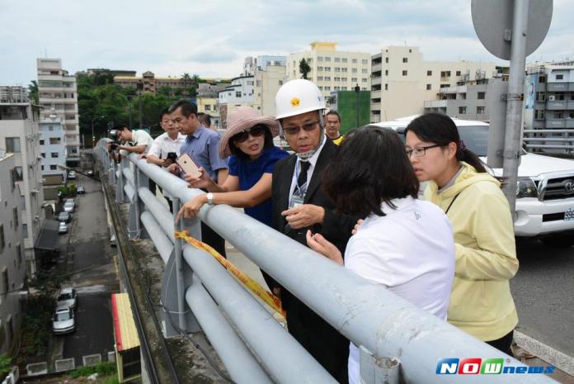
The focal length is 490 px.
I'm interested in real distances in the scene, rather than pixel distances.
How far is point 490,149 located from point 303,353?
2.60 meters

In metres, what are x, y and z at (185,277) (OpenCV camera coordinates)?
(-0.67, 0.56, 3.19)

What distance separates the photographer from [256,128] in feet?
10.9

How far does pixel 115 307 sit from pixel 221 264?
8.90m

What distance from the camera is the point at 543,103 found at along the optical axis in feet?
188

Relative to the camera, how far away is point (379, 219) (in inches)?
64.2

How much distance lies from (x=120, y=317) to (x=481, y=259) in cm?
885

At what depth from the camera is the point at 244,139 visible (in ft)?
10.9

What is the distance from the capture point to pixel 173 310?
3248 mm

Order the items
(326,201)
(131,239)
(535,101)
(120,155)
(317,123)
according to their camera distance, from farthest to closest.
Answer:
(535,101)
(120,155)
(131,239)
(317,123)
(326,201)

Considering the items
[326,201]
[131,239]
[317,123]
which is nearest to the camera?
[326,201]

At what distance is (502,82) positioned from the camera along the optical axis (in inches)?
135

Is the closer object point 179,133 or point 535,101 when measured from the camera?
point 179,133

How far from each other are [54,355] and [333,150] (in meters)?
28.1

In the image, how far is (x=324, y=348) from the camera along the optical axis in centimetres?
217

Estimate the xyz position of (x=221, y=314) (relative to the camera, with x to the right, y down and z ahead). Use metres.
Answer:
(-0.35, 0.66, 2.64)

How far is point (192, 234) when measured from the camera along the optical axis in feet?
10.0

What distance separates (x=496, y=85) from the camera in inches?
135

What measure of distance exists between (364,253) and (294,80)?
159 centimetres

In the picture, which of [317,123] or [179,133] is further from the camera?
[179,133]

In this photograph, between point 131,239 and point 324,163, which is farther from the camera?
point 131,239

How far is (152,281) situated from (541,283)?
13.6ft

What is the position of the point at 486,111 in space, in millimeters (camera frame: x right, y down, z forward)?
(22365, -9076, 54812)
